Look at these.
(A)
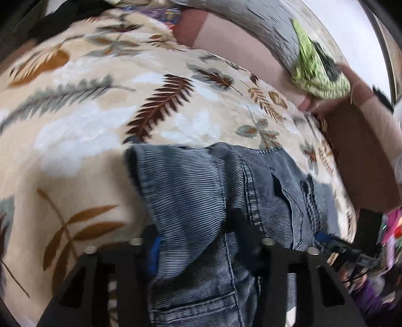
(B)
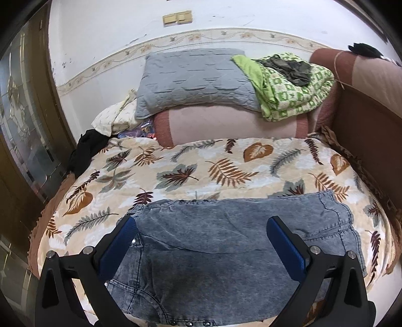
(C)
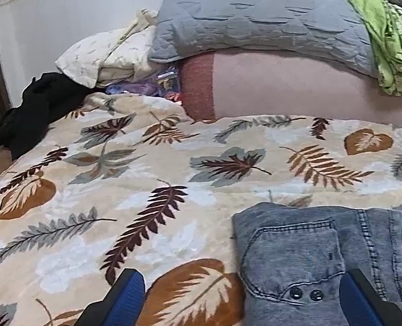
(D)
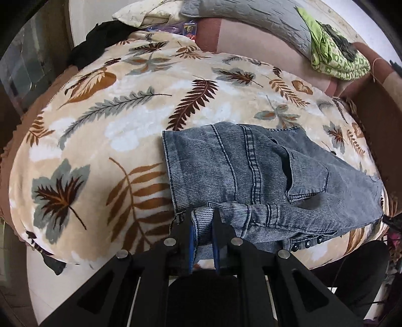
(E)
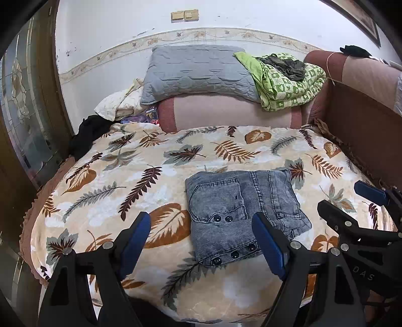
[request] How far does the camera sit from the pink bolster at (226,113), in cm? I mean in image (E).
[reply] Approximately 71.6 centimeters.
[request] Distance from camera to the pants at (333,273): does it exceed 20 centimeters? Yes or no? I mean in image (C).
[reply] Yes
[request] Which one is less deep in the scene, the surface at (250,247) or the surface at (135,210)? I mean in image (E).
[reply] The surface at (250,247), by the look of it.
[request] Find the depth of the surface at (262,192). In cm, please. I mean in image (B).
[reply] I'd say 43.3 centimeters.
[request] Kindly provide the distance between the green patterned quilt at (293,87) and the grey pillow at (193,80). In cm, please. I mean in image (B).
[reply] Around 43.4 centimeters, point to point.
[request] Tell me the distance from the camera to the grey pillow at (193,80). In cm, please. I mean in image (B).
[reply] Estimated at 59.4 centimeters.
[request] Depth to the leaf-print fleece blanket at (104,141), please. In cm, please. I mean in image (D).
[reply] Approximately 21.1 centimeters.
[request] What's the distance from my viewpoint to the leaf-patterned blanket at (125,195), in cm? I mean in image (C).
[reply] Somewhere near 50.4 centimeters.
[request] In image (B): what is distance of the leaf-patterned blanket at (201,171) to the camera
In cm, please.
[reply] About 54.7 centimeters from the camera.
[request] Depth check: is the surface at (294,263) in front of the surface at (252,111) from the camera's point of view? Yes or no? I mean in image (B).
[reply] Yes
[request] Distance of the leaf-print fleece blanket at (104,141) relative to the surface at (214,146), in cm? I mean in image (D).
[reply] Straight line: 17.5 centimeters.
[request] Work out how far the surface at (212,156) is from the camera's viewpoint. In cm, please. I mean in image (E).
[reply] 53.6 centimeters.
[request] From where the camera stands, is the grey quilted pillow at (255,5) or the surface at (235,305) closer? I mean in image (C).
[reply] Closer: the surface at (235,305)
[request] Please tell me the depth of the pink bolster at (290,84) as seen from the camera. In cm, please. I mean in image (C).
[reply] Maybe 72.8 centimeters.
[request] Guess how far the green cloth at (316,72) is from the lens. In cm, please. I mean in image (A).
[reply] Somewhere near 45.1 centimeters.
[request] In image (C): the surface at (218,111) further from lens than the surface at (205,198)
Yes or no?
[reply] Yes
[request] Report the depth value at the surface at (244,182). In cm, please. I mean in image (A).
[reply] 13.8 centimeters, roughly.
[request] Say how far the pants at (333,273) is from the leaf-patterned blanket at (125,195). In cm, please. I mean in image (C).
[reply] Close to 35.8 centimeters.
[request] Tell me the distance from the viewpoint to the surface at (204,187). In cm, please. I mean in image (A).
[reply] 11.8 centimeters.
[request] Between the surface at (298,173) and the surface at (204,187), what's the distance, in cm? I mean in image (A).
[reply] roughly 26.3 centimeters
